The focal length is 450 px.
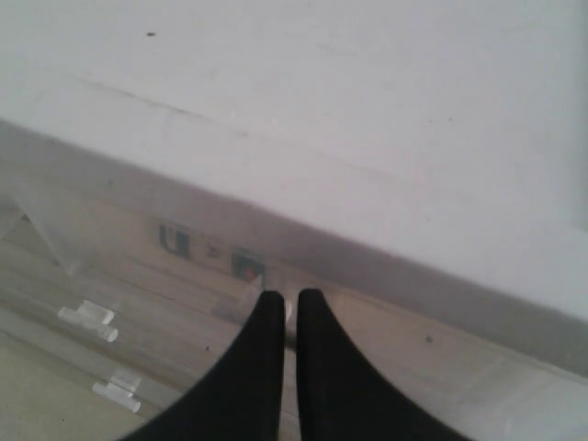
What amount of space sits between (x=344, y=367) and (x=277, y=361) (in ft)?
0.046

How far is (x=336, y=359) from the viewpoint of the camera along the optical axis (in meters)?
0.083

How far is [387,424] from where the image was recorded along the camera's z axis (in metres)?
0.062

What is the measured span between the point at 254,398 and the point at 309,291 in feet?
0.154

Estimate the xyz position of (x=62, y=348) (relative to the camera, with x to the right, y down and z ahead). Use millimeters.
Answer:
(-150, 96, 297)

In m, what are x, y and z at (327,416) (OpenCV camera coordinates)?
(0.005, 0.031, 0.065)

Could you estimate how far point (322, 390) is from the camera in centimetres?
7.3

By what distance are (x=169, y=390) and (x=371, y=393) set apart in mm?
244

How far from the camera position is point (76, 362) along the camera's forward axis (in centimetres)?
29.2

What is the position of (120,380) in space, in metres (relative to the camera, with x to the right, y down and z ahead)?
(-0.108, 0.113, 0.286)

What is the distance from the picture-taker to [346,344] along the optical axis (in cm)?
8.9

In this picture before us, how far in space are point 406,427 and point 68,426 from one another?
27.6 centimetres

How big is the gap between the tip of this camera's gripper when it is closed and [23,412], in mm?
244

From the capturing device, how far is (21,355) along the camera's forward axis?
0.297 m

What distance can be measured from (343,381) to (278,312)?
30mm

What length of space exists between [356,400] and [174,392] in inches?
9.61

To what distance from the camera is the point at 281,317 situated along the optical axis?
102 mm

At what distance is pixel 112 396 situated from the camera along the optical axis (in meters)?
0.281

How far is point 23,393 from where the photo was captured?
0.927 ft
